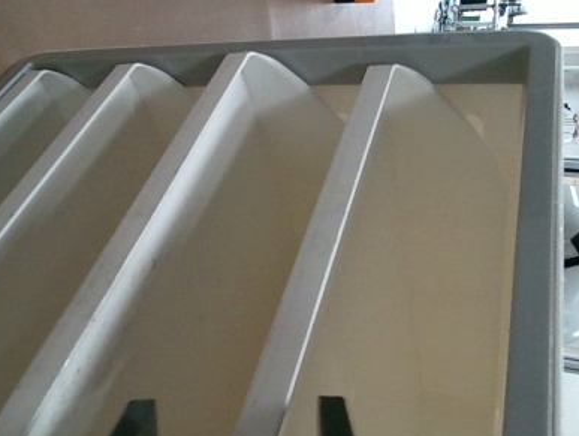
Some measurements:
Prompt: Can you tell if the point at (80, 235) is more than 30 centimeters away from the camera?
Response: No.

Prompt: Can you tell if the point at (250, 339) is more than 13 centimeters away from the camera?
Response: Yes.

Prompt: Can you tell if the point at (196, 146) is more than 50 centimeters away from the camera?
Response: No.

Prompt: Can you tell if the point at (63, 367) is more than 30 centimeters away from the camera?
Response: No.

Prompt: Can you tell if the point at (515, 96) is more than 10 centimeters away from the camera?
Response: Yes.

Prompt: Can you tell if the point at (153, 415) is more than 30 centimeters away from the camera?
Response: No.

